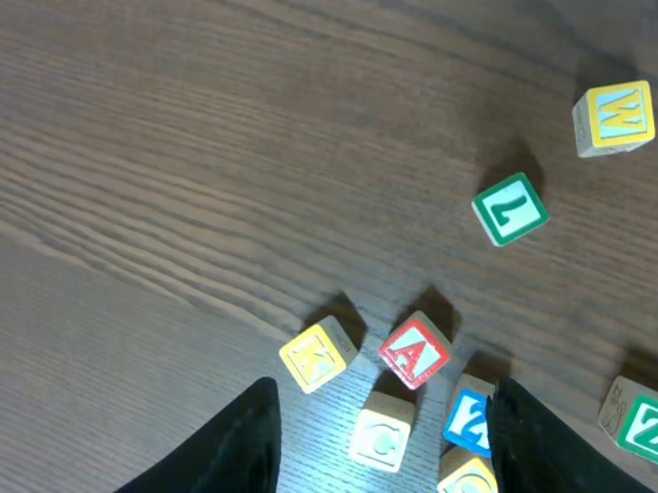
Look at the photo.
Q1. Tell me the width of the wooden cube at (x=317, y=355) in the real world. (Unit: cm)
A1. 3.8cm.

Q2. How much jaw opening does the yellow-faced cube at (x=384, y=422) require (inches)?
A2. 1.1in.

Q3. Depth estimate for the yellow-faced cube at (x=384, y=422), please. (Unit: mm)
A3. 245mm.

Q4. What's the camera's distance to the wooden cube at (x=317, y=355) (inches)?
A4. 9.9in.

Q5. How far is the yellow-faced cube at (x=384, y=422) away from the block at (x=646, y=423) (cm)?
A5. 13.4cm.

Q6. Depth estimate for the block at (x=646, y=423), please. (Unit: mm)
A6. 223mm.

